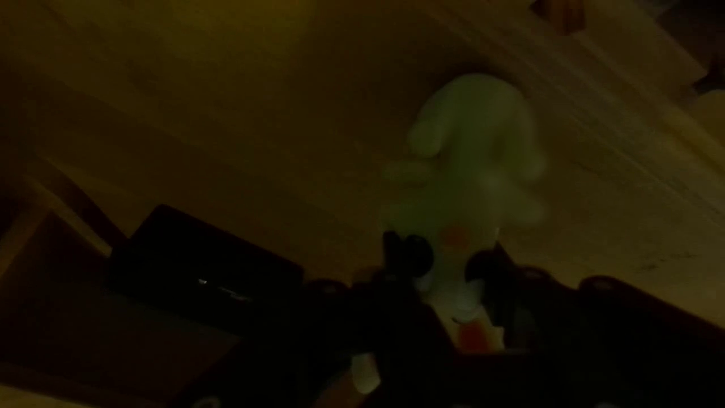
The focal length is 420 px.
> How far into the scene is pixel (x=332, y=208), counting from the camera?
313 mm
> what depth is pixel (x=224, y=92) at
229 mm
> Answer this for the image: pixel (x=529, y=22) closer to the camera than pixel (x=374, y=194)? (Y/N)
Y
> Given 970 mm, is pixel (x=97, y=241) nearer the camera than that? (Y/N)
Y
